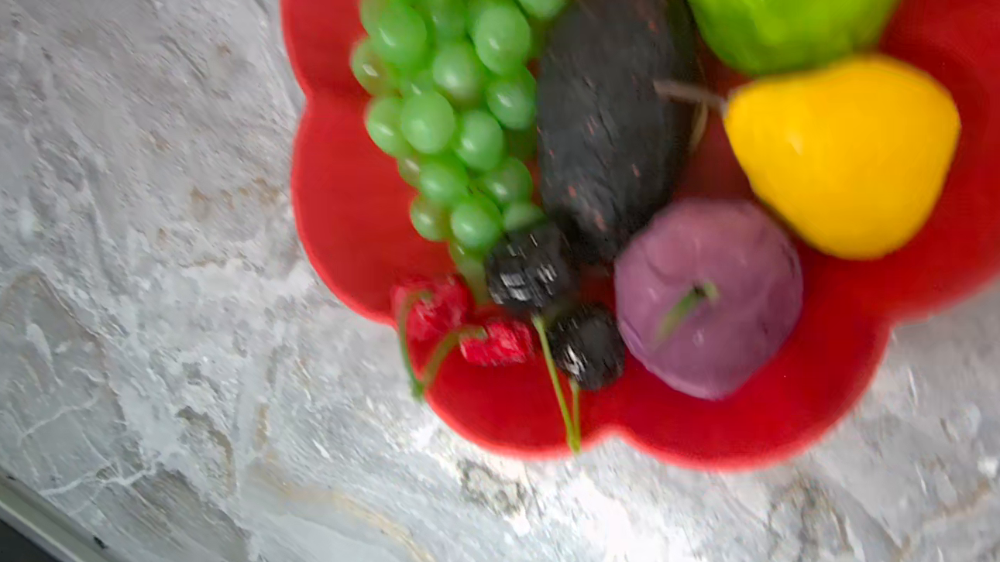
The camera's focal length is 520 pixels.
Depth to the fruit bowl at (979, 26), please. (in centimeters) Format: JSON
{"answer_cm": 14.5}

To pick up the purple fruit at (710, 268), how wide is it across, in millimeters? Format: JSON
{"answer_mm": 54}

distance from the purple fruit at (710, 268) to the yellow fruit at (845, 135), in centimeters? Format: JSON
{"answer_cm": 4.7}

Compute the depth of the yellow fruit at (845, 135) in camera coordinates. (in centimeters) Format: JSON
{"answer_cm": 13.7}

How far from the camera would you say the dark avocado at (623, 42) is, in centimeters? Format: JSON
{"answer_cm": 15.5}

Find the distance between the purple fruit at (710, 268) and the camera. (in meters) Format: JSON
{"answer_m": 0.144}

